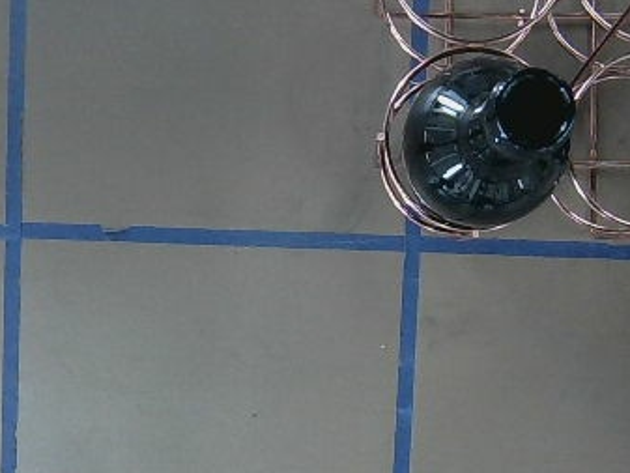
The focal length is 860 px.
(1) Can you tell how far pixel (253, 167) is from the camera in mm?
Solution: 535
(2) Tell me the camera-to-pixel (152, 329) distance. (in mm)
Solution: 538
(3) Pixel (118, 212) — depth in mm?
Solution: 540
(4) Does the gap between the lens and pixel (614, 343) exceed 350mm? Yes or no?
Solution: yes
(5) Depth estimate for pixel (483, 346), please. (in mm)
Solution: 524
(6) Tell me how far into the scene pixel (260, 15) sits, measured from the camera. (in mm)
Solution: 537
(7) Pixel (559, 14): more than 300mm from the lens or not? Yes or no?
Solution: yes
